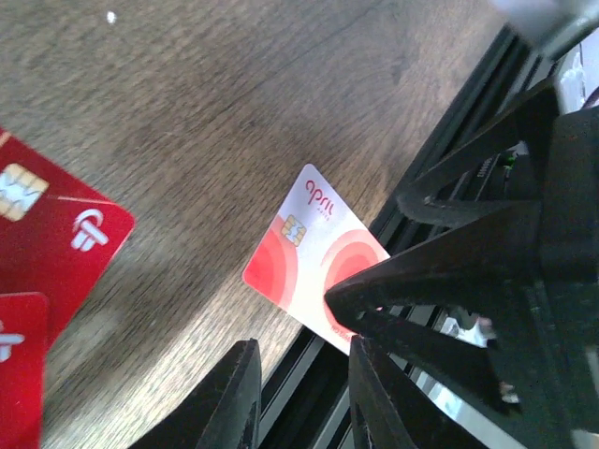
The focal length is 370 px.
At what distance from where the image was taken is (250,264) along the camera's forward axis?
13.1cm

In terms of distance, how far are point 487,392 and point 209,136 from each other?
0.11 meters

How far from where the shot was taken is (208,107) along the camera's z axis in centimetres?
11.5

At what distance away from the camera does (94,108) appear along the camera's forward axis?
93 millimetres

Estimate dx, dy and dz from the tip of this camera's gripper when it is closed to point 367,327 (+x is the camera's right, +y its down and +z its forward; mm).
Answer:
(21, 0, 31)

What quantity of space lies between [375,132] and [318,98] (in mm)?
41

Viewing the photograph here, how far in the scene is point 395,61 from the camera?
7.23 inches

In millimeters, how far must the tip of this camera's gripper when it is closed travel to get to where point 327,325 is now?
68

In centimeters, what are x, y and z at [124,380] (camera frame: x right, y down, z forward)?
(-5.1, 4.3, 10.3)

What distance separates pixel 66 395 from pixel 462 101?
254mm

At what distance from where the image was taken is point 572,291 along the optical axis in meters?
0.06

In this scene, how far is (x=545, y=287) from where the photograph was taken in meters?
0.07

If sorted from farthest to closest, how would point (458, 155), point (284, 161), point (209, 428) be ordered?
point (458, 155)
point (284, 161)
point (209, 428)

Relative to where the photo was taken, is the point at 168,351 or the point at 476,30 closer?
the point at 168,351

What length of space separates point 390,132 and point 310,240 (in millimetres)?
76

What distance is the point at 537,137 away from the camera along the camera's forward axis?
5.51 inches

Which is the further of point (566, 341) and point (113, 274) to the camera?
point (113, 274)

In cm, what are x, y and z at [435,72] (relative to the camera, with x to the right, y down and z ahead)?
(7.7, -9.1, 21.2)

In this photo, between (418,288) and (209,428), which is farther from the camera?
(418,288)

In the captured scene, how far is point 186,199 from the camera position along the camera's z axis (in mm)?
113

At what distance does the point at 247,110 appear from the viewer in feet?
0.41

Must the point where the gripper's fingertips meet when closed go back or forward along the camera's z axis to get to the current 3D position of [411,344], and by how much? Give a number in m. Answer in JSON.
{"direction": "forward", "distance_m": 0.021}

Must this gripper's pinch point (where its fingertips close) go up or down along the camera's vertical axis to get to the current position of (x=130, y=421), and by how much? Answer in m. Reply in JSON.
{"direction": "down", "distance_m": 0.022}

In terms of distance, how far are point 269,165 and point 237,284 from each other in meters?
0.04

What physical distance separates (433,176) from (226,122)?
0.10 meters

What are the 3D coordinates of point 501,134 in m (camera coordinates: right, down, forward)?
(0.079, -0.038, 0.146)

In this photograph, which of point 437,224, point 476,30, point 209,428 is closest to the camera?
point 209,428
